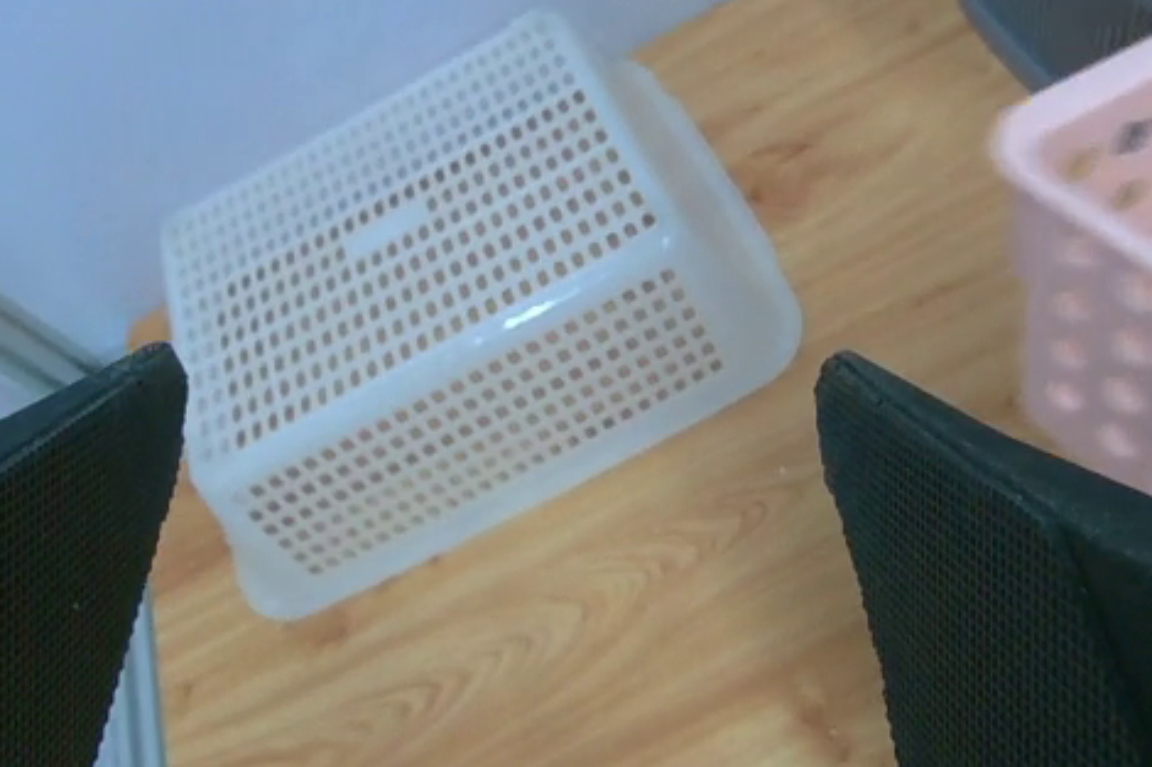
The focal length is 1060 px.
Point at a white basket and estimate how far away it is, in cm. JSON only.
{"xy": [479, 297], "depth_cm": 51.8}
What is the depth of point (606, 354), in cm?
52.1
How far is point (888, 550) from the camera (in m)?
0.122
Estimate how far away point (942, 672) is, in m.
0.106
